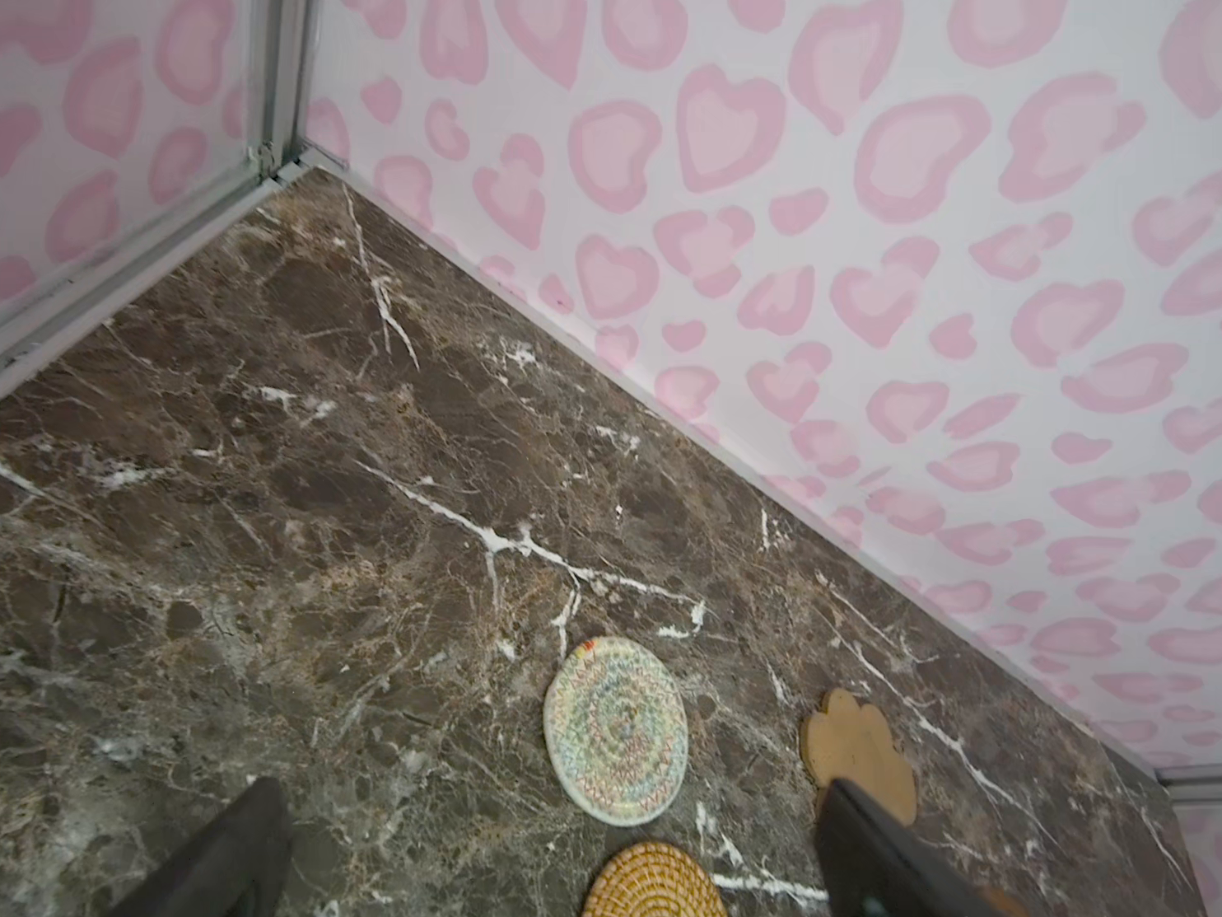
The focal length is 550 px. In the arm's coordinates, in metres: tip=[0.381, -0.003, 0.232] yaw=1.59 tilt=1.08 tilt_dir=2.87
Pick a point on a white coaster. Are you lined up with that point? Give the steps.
White coaster: at (616, 732)
Going straight down, the gripper lands at: (324, 839)
Offset right in the image ≈ 0.163 m
Offset up in the image ≈ 0.054 m
Image right, in the arm's axes = (cos(yaw), sin(yaw)) = (cos(1.59), sin(1.59)) = (-0.019, 1.000)
Image up, in the arm's axes = (-sin(yaw), cos(yaw)) = (-1.000, -0.019)
Move = offset right * image right + offset up * image up = 0.163 * (-0.019, 1.000) + 0.054 * (-1.000, -0.019) = (-0.057, 0.162) m
Goal = tip + move = (0.381, -0.003) + (-0.057, 0.162) = (0.324, 0.159) m
Distance to move = sqrt((-0.057)^2 + 0.162^2) = 0.172 m
Lined up (within 0.02 m)? 0.172 >= 0.02, so no
